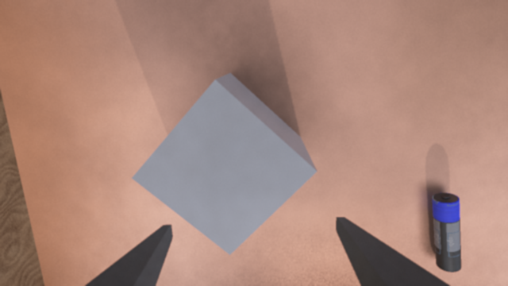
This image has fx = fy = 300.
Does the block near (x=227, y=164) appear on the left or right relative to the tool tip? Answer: Left
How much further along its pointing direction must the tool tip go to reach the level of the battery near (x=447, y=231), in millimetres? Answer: 57 millimetres
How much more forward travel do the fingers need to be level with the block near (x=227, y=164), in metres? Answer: 0.018 metres
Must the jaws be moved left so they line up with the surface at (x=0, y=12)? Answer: Yes
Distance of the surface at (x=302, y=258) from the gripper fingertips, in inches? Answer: 4.3 inches
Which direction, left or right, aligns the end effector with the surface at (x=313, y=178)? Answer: Right
